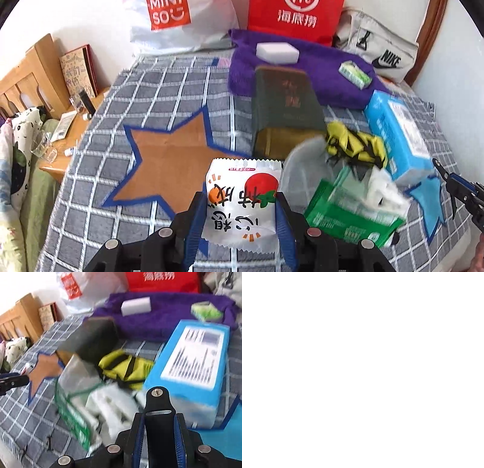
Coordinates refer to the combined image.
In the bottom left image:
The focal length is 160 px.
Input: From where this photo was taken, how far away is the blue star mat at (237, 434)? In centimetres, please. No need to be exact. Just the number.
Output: 15
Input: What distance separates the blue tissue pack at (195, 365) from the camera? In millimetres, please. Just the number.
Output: 181
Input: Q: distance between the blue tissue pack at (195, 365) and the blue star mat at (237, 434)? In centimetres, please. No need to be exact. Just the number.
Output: 10
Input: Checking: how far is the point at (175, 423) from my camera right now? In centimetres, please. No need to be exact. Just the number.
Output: 10
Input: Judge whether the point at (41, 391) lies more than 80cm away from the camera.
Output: No.
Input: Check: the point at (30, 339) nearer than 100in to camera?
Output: Yes.
